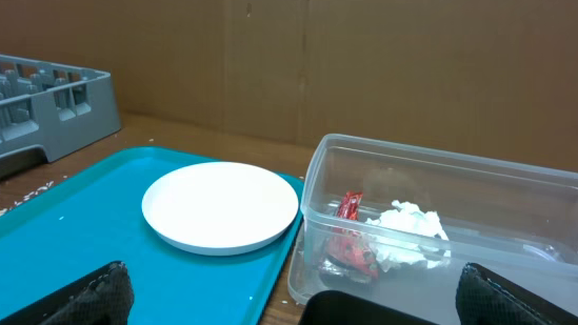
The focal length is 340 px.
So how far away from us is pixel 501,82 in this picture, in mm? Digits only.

509

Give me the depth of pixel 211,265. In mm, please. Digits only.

348

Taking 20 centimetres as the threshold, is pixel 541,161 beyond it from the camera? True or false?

true

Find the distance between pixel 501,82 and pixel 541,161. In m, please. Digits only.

0.150

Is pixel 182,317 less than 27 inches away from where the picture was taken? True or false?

true

